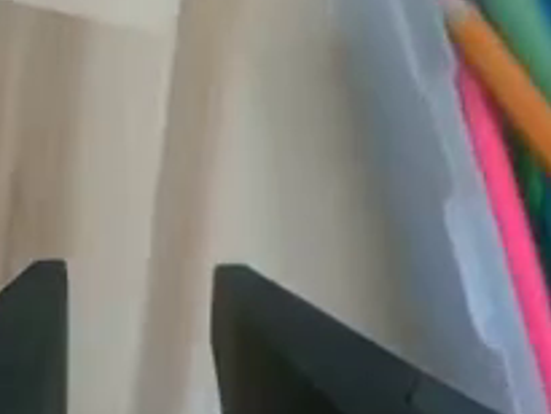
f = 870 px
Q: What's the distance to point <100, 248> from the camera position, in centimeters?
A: ~17.2 centimeters
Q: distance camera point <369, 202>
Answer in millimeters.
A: ~200 millimeters
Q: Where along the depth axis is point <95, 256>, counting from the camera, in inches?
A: ~6.7 inches
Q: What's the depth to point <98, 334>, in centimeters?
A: ~16.6 centimeters
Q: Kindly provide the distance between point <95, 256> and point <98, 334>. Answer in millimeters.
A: ~16 millimeters
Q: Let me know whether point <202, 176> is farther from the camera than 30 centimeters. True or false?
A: False
